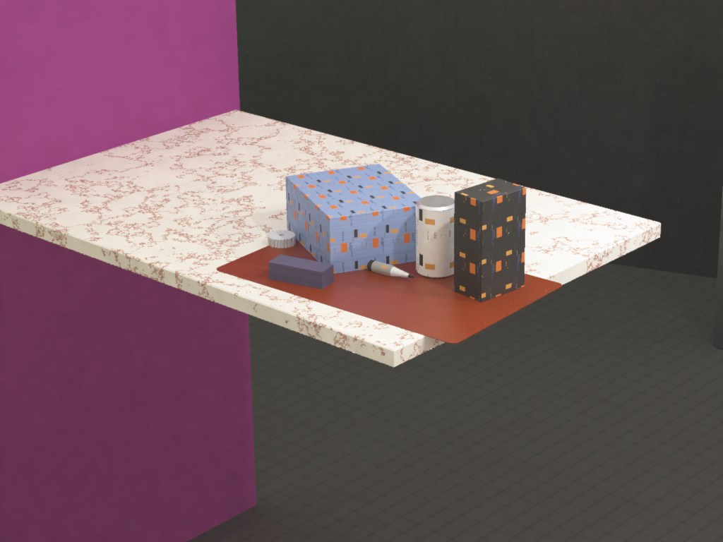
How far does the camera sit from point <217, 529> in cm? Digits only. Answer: 406
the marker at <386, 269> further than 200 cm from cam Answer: Yes
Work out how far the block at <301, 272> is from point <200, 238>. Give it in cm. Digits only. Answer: 29
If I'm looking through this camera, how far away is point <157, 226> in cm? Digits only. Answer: 316
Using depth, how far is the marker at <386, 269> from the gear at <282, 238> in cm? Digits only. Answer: 22
